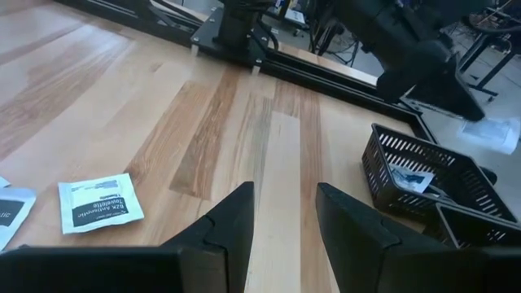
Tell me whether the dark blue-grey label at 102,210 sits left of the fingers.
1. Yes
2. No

1. Yes

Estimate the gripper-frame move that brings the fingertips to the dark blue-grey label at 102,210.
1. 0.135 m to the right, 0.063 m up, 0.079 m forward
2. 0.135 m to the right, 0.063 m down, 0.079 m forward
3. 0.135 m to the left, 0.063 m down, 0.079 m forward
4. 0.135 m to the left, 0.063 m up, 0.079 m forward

3. 0.135 m to the left, 0.063 m down, 0.079 m forward

